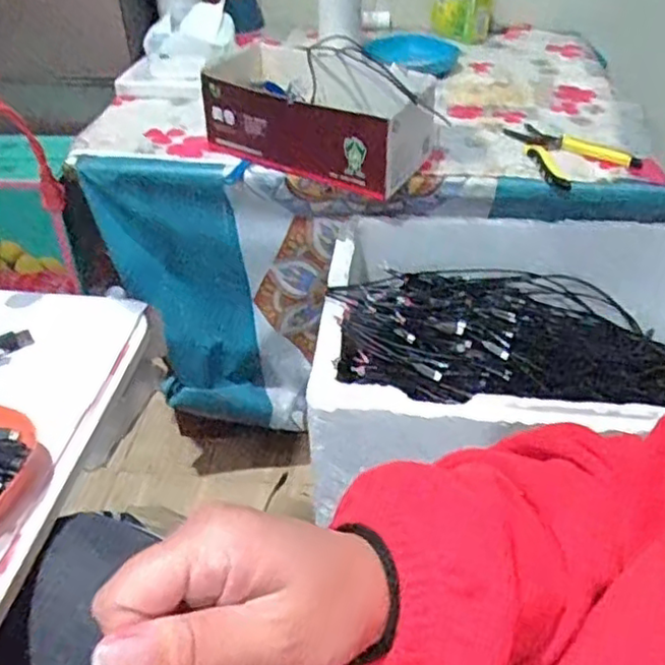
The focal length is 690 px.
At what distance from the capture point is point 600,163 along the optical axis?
80.1 cm

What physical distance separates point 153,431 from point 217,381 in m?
0.223

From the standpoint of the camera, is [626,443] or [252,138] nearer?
[626,443]

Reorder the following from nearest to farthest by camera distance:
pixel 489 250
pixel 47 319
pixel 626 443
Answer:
pixel 626 443
pixel 47 319
pixel 489 250

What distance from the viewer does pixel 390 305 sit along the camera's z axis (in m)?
0.724

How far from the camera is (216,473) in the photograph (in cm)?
112.9

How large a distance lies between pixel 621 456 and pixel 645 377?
1.413ft

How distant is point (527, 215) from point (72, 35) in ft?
2.283

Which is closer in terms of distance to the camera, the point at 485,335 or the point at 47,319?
the point at 47,319

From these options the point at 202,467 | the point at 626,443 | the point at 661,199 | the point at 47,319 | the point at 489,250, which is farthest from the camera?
the point at 202,467

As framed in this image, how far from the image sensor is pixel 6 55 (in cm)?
104.7

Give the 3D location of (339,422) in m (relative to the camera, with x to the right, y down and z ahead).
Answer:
(0.006, 0.084, 0.646)

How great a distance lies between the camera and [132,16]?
989 mm

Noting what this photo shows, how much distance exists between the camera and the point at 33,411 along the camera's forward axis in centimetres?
53.8

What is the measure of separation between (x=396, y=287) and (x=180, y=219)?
0.295 m

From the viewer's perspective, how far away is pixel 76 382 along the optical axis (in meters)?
0.562

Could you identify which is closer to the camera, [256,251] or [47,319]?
[47,319]

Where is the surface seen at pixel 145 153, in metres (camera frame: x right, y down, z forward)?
(-0.223, -0.214, 0.828)

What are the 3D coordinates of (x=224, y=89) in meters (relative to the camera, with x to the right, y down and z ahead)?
(-0.120, -0.269, 0.768)

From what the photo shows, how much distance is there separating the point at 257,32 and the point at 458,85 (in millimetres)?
379

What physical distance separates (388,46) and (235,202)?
388 millimetres

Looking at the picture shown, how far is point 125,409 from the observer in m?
1.177

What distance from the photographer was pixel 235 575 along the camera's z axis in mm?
242
